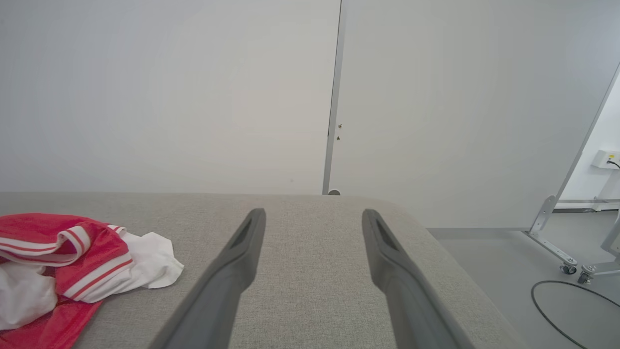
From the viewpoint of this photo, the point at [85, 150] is 63.5 cm away.
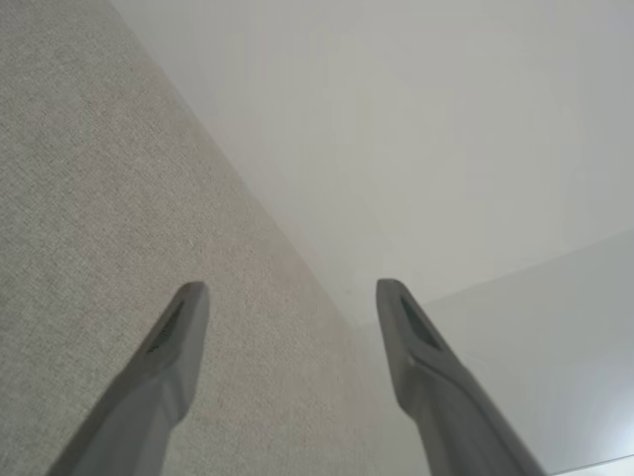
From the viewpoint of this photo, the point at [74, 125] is 24.1 cm away.
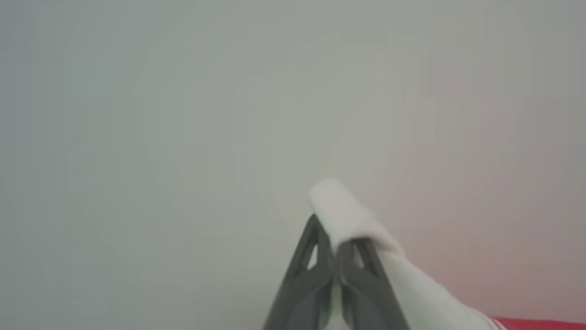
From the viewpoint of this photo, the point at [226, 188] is 25.4 cm away.
